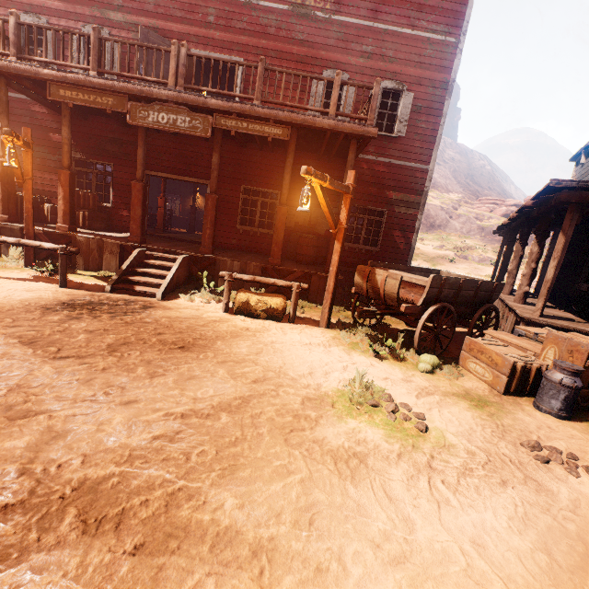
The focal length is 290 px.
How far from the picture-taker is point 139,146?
311 inches

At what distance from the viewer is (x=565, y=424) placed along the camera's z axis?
161 inches

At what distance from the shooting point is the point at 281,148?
34.3ft

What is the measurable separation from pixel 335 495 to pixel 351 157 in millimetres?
7826

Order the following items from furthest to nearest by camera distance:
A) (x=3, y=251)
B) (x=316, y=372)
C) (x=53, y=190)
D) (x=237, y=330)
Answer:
(x=53, y=190), (x=3, y=251), (x=237, y=330), (x=316, y=372)

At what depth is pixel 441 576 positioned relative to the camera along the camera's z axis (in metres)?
1.88

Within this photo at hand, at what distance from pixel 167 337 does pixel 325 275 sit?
4788mm

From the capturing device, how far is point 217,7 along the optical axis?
956 centimetres

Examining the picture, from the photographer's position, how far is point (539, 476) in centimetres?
296

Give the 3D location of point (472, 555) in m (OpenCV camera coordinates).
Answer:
(1.24, 1.81, 2.05)

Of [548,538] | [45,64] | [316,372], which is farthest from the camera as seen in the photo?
[45,64]

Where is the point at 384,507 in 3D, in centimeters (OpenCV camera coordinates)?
(71, 168, 232)

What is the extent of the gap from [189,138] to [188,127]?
3505mm

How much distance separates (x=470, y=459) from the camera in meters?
3.00

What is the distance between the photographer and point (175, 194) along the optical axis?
22.0m

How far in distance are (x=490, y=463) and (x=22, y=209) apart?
12975mm

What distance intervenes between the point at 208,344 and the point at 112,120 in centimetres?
1003

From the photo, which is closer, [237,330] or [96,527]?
[96,527]

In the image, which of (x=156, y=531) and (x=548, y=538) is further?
(x=548, y=538)

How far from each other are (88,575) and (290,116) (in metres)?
8.26

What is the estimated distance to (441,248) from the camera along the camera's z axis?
35.1 metres

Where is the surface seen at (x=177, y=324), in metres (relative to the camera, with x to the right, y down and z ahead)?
(-2.18, 0.56, 5.48)

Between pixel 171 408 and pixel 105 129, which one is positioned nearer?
pixel 171 408
